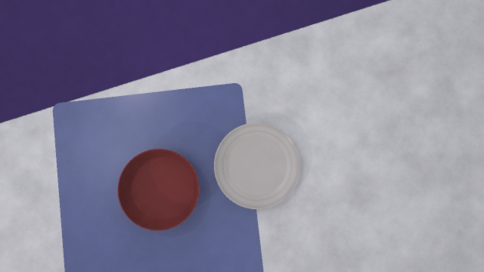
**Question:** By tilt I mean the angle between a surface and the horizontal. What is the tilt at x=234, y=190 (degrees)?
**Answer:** 23 degrees.

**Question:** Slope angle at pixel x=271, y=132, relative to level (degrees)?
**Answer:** 26 degrees.

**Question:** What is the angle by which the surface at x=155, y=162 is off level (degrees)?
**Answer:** 1 degree.

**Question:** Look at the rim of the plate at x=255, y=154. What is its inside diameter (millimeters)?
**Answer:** 148 mm.

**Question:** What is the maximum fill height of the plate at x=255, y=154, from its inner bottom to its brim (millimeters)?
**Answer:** 11 mm.

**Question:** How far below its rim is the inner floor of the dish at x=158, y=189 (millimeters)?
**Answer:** 32 mm.

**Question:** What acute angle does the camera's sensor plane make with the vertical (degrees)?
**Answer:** 86 degrees.

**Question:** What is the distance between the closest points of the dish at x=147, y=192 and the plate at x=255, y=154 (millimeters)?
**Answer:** 30 mm.

